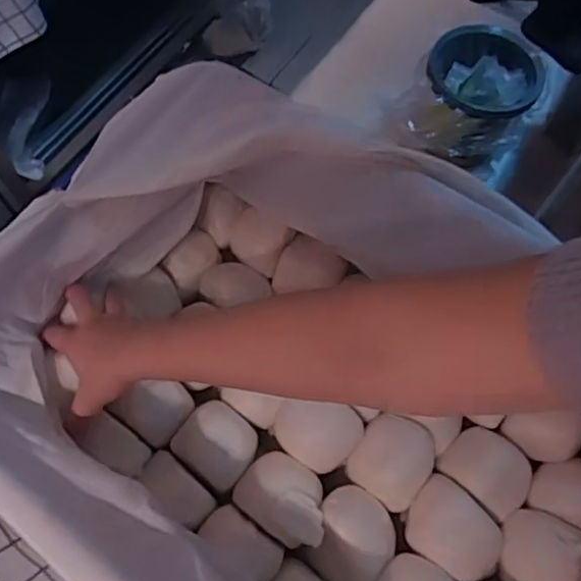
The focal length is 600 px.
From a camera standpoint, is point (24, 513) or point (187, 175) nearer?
point (24, 513)

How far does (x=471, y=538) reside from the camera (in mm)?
564

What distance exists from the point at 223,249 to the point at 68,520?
369mm

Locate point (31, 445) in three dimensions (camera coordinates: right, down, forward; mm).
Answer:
(-205, 123, 468)

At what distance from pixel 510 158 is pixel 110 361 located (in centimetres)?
139.1

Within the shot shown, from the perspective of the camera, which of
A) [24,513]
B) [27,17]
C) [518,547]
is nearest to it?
[24,513]

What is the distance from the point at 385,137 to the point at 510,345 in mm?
1276

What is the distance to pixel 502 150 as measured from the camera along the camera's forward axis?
1571 millimetres

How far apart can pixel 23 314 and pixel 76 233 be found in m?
0.092

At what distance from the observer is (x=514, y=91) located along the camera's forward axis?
1.503m

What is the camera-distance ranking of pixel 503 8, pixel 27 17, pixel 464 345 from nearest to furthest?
pixel 464 345
pixel 27 17
pixel 503 8

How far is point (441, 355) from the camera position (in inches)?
13.58

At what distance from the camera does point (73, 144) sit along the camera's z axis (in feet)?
5.280

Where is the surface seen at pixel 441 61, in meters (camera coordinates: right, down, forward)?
(0.385, -0.584, 1.513)

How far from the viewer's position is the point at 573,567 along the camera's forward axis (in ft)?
1.860

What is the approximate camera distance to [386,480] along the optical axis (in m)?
0.616

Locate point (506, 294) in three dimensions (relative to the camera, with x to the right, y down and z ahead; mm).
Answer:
(114, 2, 323)

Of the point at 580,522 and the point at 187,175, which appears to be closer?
the point at 187,175

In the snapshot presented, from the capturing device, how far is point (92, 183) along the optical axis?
1.715 ft

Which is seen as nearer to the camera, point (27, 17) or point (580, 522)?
point (580, 522)

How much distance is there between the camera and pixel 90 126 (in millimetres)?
1646

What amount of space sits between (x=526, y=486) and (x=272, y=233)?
36.8cm

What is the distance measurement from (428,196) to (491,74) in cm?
113.2
